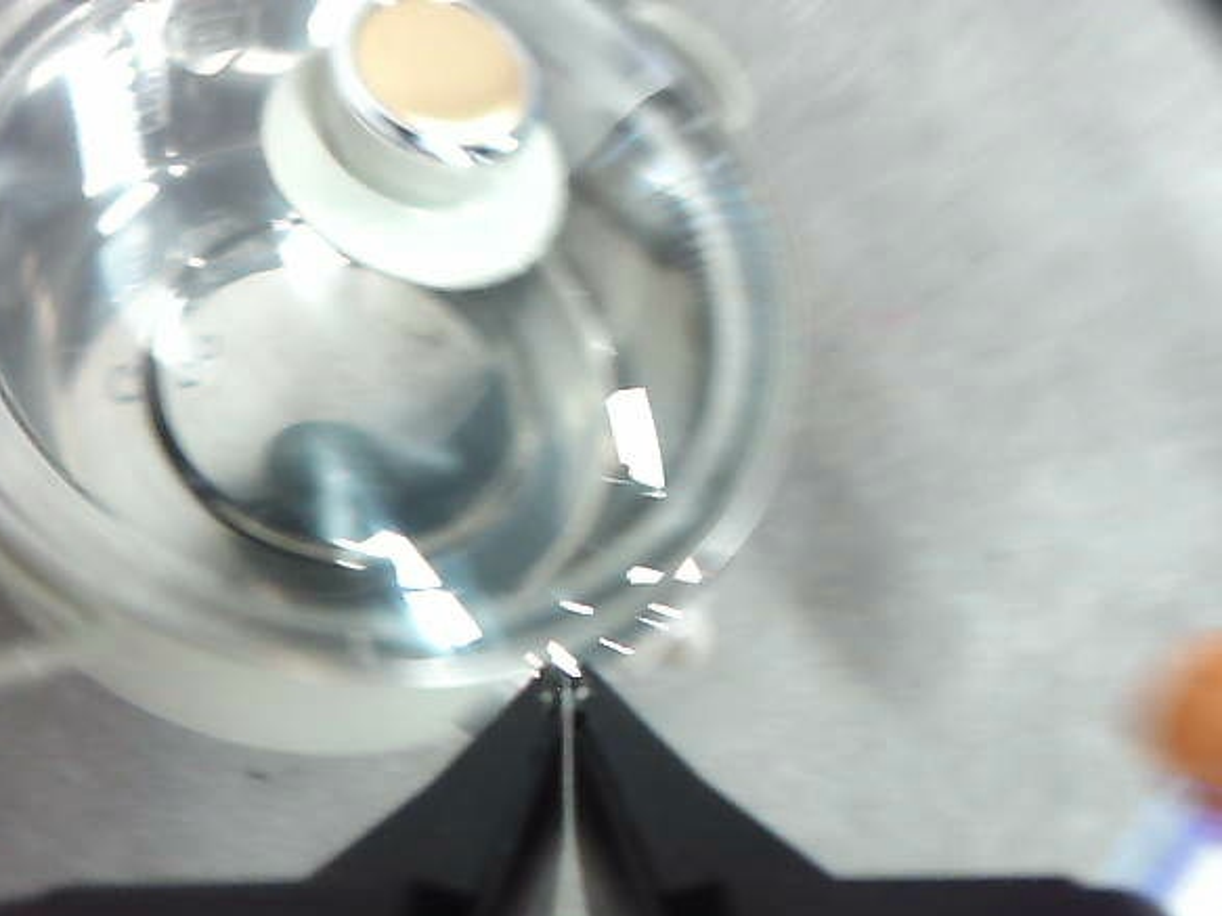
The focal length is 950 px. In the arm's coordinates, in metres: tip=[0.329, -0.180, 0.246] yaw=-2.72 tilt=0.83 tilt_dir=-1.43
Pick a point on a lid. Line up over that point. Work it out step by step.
Lid: at (332, 338)
Spot straight below the gripper: (375, 862)
Gap right in the picture ~ -0.034 m
Gap up in the picture ~ 0.185 m
Picture right, in the arm's axes = (cos(yaw), sin(yaw)) = (cos(-2.72), sin(-2.72)) = (-0.912, -0.409)
Picture up, in the arm's axes = (-sin(yaw), cos(yaw)) = (0.409, -0.912)
Move = gap right * picture right + gap up * picture up = -0.034 * (-0.912, -0.409) + 0.185 * (0.409, -0.912) = (0.107, -0.155) m
Goal = tip + move = (0.329, -0.180) + (0.107, -0.155) = (0.436, -0.335) m
Length of the move = sqrt(0.107**2 + (-0.155)**2) = 0.188 m
Lined up to begin with (within 0.02 m)? 0.188 >= 0.02, so no
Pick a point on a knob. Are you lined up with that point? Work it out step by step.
Knob: at (430, 118)
Spot straight below the gripper: (375, 862)
Gap right in the picture ~ -0.021 m (as if seen from straight overhead; perspective puts the point's pixel right of the landing spot)
Gap up in the picture ~ 0.132 m
Picture right, in the arm's axes = (cos(yaw), sin(yaw)) = (cos(-2.72), sin(-2.72)) = (-0.912, -0.409)
Picture up, in the arm's axes = (-sin(yaw), cos(yaw)) = (0.409, -0.912)
Move = gap right * picture right + gap up * picture up = -0.021 * (-0.912, -0.409) + 0.132 * (0.409, -0.912) = (0.073, -0.112) m
Goal = tip + move = (0.329, -0.180) + (0.073, -0.112) = (0.402, -0.292) m
Length of the move = sqrt(0.073**2 + (-0.112)**2) = 0.134 m
Lined up (within 0.02 m)? 0.134 >= 0.02, so no
